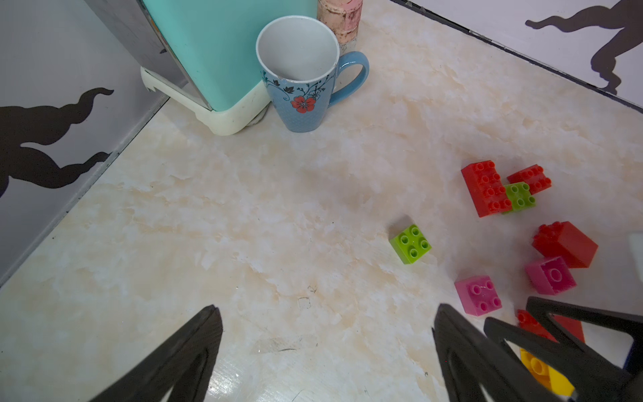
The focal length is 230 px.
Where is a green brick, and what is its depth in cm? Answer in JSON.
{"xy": [409, 243], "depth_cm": 25.1}
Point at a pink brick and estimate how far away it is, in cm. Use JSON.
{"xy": [476, 289], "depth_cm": 24.2}
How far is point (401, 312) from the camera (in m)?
0.249
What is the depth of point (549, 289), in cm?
24.7
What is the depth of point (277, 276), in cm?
25.3
